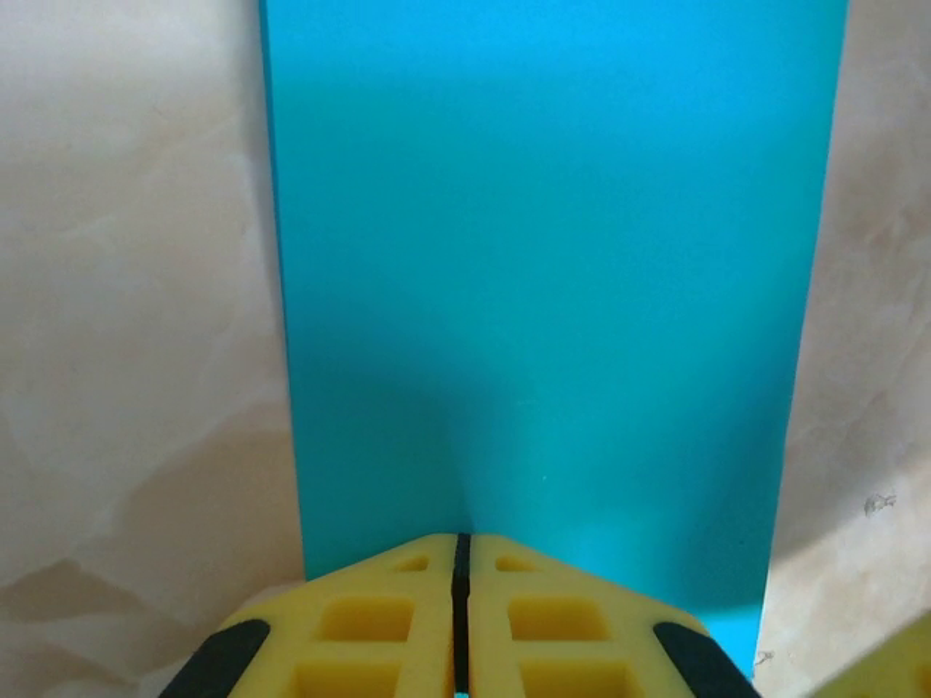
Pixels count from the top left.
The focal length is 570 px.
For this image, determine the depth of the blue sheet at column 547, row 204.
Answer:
0.091 m
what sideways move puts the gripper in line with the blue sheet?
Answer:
Right 0.014 m
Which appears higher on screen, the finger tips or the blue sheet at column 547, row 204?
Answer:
The blue sheet at column 547, row 204
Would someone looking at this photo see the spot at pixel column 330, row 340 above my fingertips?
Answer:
Yes
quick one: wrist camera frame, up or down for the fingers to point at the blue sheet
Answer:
Up
